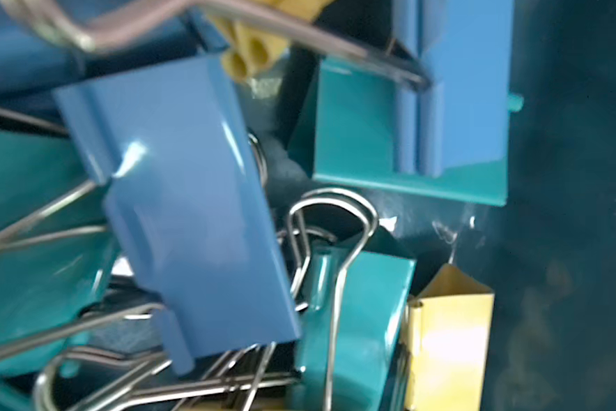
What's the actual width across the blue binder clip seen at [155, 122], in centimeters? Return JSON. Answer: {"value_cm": 2.5}
